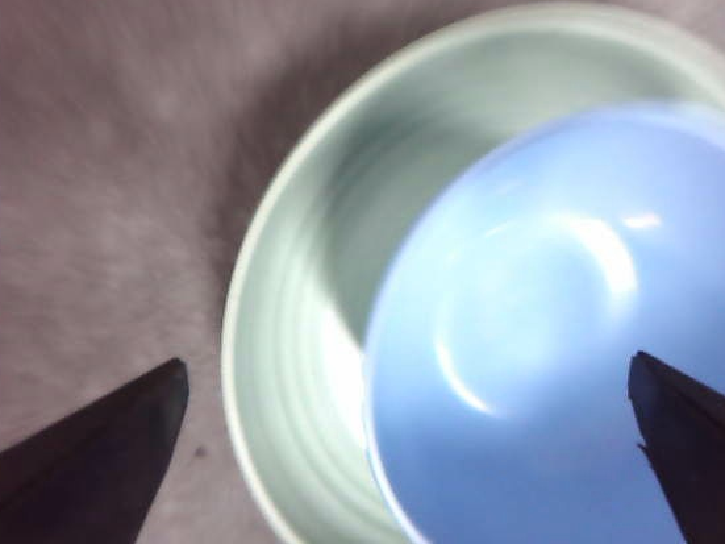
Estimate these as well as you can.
For alignment with the green plate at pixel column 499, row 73, how should the TCP move sideways and vertically in the tool frame?
That's 2.6 centimetres to the right and 5.1 centimetres up.
In the left-right direction, how far is the blue bowl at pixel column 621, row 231 from the fingers?
Estimate: 6.9 centimetres to the right.
Robot self-check: advance 10 centimetres in gripper direction; still short of the green plate? Yes or no?
No
Determine if the end effector, advanced 4 centimetres along its pointing direction, would still be short of the blue bowl. Yes or no?
Yes
